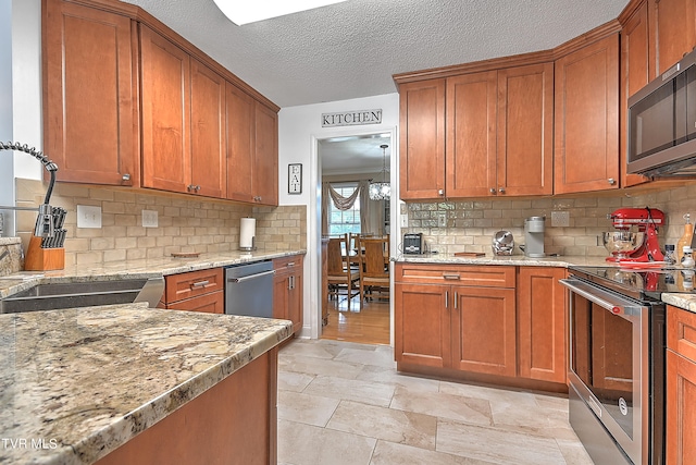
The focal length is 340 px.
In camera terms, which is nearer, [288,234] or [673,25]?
[673,25]

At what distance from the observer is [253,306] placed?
8.39ft

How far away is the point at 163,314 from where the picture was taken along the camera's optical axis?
0.81 meters

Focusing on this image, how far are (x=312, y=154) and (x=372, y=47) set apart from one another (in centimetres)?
129

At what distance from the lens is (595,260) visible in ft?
7.48

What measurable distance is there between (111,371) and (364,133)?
9.94 ft

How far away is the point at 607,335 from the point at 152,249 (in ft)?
9.06

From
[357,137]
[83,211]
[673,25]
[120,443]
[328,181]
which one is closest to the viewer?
[120,443]

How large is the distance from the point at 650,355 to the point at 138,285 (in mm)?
2141

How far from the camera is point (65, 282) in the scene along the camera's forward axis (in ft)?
5.17

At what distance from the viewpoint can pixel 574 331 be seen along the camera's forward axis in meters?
1.84

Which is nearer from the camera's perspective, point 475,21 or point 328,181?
point 475,21

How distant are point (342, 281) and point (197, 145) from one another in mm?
2922

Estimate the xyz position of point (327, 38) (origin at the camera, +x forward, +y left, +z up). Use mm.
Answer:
(2238, 132, 1272)

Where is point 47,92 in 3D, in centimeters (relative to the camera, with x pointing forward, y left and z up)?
(177, 156, 73)

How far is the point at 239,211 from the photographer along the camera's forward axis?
140 inches

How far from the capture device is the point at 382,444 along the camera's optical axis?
5.61 feet

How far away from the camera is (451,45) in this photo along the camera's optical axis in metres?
2.34

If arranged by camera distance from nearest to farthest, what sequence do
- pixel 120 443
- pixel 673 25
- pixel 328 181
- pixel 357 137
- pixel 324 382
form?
pixel 120 443
pixel 673 25
pixel 324 382
pixel 357 137
pixel 328 181

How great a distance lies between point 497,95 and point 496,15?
2.17 ft

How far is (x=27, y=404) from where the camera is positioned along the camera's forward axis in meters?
0.38

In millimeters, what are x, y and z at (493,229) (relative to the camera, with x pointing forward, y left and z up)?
(2900, -1237, 28)
